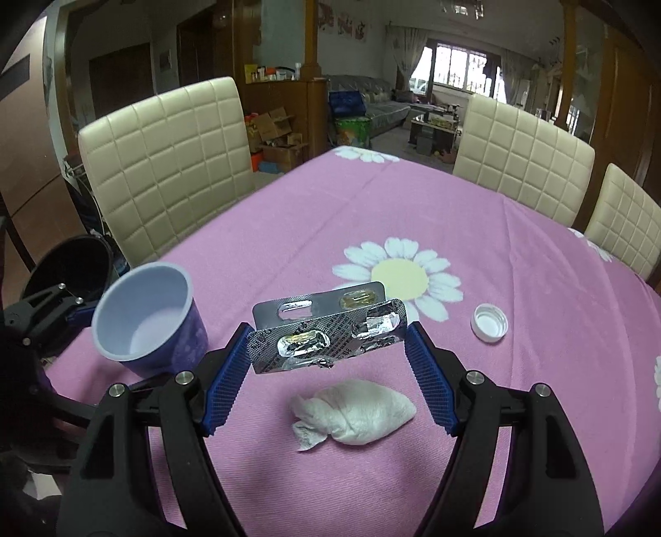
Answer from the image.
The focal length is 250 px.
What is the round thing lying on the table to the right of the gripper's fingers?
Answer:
A white bottle cap
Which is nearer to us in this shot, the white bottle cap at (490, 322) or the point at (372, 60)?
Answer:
The white bottle cap at (490, 322)
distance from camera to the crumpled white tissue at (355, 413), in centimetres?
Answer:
13.7 centimeters
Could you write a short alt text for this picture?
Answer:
A two-fingered gripper holds a silver blister pack above a table in a home.
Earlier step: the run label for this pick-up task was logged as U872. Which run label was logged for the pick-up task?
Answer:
The run label logged was U872.
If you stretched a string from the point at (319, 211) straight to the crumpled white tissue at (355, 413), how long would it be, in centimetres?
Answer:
27.3 centimeters
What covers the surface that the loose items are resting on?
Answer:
A pink-purple tablecloth with daisies
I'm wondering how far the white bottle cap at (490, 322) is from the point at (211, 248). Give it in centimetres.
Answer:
32.3 centimeters
